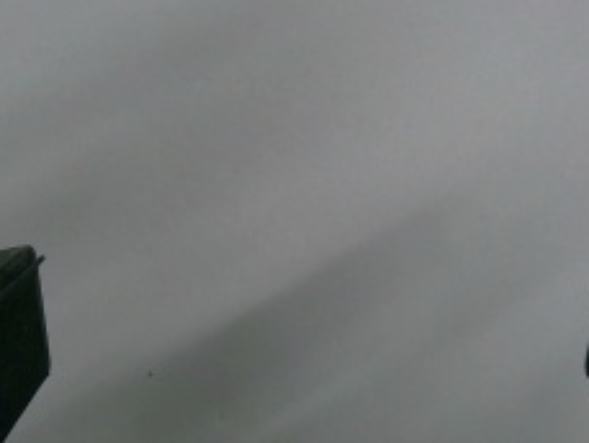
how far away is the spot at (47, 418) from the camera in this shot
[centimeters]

Around 12.7 cm.

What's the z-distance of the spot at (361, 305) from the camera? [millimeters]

Close to 140 mm.

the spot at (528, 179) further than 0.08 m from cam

yep

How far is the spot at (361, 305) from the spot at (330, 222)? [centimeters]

Just about 2.2 cm.

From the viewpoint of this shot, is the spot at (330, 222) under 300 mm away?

yep

